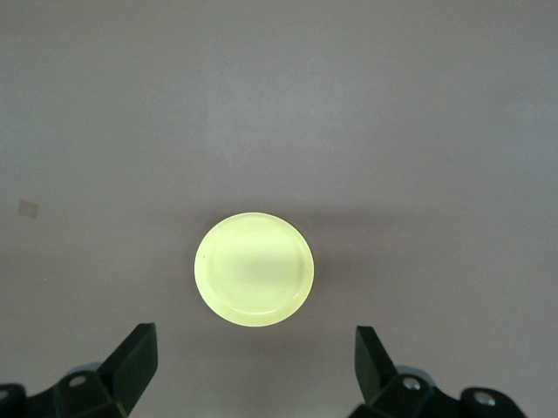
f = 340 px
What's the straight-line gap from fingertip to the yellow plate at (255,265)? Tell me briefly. Distance from the fingertips to the yellow plate: 375 mm.
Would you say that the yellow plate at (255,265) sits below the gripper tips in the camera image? No.
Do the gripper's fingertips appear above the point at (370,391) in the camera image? Yes.
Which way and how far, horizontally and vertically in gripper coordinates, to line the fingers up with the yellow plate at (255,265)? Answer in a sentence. Move the gripper 27 mm to the left and 70 mm down.
